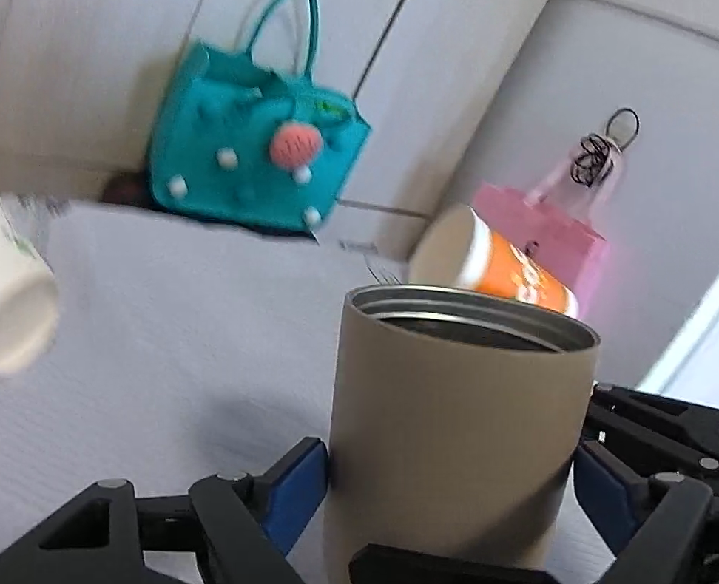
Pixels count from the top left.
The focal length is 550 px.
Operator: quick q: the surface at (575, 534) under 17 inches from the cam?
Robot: Yep.
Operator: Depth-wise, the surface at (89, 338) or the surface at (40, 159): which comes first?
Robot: Between the surface at (40, 159) and the surface at (89, 338), the nearer to the camera turns out to be the surface at (89, 338).
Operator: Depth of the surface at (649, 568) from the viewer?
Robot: The distance between the lens and the surface at (649, 568) is 2.4 inches.
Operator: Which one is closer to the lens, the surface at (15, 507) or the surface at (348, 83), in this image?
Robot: In the depth comparison of the surface at (15, 507) and the surface at (348, 83), the closer one is the surface at (15, 507).
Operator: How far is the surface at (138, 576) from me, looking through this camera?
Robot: The camera sees the surface at (138, 576) at a depth of 2.5 inches.
